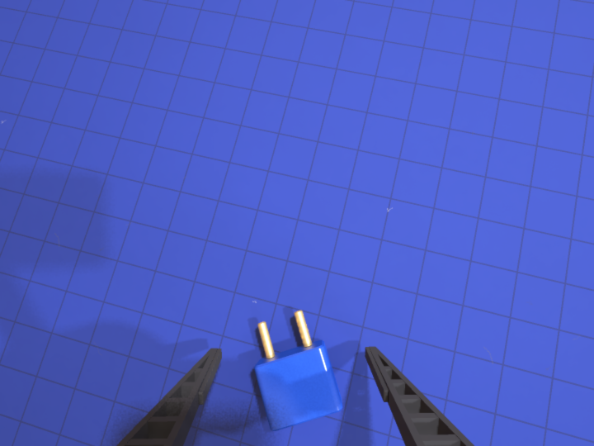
Input: what is distance between the charger at (296, 380) and point (90, 268)
Use centimetres. Leave out the unit.
Output: 12.9
Input: Are the camera and the charger at (296, 380) separated by more than 23 cm?
Output: No
Input: Point (90, 268) — depth (centimetres)? Leave out the unit.
Output: 18.8
Input: When you look at this photo, can you tell me which of the two, point (110, 87) or point (469, 420), is positioned farther away from the camera that took it?
Output: point (110, 87)
